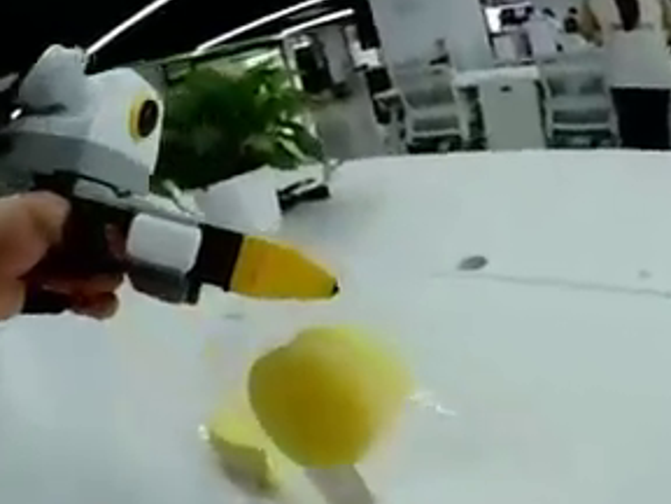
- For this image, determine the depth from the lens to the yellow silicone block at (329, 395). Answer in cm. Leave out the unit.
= 24.3
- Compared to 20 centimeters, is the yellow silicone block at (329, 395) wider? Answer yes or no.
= no
